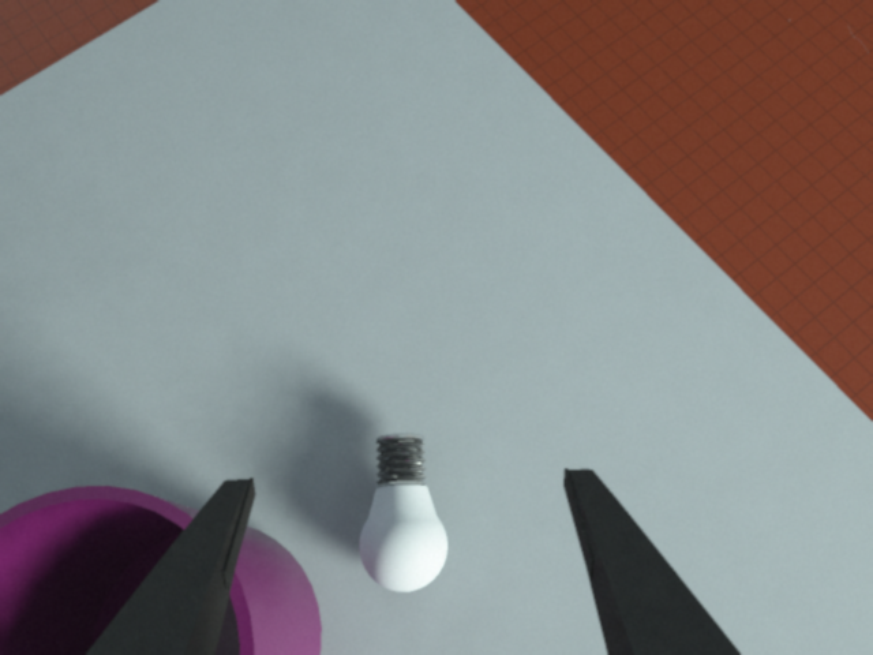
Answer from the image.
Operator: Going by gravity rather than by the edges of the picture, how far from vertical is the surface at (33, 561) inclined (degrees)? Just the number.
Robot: 0
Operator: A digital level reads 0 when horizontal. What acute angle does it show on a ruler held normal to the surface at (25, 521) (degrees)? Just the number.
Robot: 2
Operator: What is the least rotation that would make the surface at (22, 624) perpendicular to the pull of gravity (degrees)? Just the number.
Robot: 90
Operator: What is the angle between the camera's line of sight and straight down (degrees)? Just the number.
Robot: 19
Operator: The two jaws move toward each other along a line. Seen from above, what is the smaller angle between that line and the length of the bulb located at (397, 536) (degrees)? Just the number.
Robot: 89
